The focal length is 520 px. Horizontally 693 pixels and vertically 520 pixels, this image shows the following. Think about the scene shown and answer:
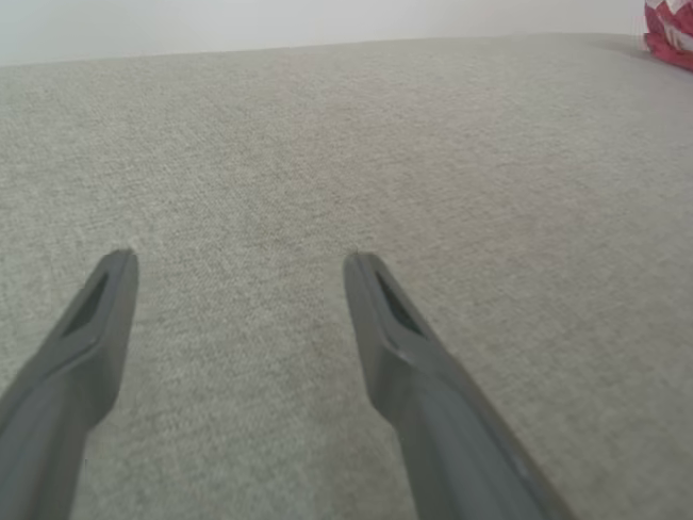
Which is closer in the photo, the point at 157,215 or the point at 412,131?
the point at 157,215

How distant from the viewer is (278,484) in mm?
86

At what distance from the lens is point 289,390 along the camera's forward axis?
105 millimetres

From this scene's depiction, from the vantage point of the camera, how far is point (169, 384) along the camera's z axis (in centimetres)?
9.8

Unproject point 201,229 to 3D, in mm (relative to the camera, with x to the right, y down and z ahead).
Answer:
(-41, -9, 140)

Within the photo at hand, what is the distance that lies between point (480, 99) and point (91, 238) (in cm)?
21.7

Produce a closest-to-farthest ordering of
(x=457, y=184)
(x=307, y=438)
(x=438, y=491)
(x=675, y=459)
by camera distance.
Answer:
(x=438, y=491)
(x=307, y=438)
(x=675, y=459)
(x=457, y=184)

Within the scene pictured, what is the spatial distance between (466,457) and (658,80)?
395 millimetres

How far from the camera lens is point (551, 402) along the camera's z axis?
0.12 m

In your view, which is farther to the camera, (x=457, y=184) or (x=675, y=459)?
(x=457, y=184)

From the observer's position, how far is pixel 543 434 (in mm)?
117

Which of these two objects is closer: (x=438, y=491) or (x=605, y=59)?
(x=438, y=491)

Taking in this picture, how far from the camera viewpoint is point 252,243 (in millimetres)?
141

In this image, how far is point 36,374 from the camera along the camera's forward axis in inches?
2.62

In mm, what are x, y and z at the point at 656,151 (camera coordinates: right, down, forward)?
(137, -49, 264)

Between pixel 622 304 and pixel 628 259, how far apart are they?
26 millimetres

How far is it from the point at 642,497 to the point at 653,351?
45 mm

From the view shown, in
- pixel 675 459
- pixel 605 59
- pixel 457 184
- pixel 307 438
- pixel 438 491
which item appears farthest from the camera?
pixel 605 59

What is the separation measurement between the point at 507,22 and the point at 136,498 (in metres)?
0.75

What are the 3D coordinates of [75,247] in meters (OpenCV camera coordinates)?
(-0.069, -0.003, 0.120)

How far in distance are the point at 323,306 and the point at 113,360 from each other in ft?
0.20

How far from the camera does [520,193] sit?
20.1cm

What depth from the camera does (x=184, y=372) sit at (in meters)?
0.10
